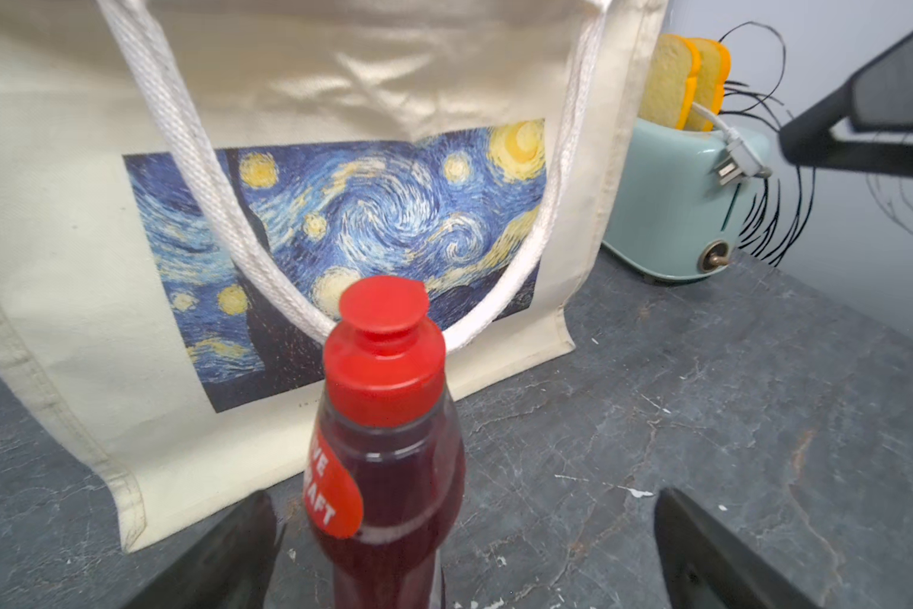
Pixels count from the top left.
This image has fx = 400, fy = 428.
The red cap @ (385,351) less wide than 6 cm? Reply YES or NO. YES
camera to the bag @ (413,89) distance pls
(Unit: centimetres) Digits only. 19.9
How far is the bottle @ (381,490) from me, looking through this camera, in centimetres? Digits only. 9.5
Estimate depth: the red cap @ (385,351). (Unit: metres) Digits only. 0.087
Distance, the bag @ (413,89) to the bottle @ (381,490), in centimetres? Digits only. 17.1
